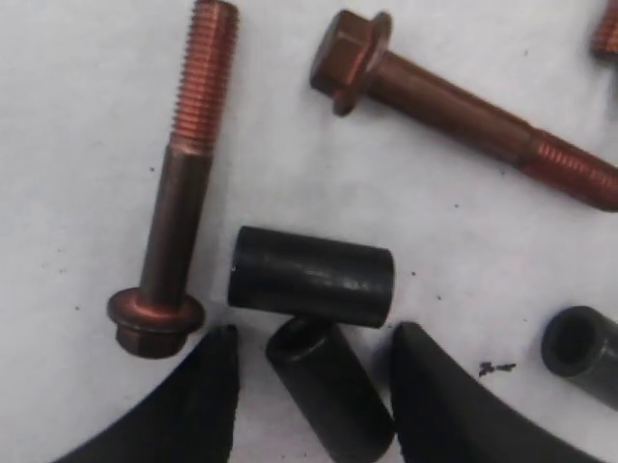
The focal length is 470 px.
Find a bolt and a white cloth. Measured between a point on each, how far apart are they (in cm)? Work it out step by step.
Bolt: at (179, 222), depth ≈ 9.7 cm
White cloth: at (77, 77), depth ≈ 9.2 cm
Offset in the image plane ≈ 3.4 cm
Depth offset = 9.7 − 9.2 = 0.5 cm
Straight-line distance = √(offset in the image plane² + depth offset²) = √(3.4² + 0.5²) = 3.4 cm
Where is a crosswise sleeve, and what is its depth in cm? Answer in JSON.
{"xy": [311, 276], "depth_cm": 9.9}
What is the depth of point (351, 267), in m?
0.100
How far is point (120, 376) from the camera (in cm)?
11.6
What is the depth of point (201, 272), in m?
0.109
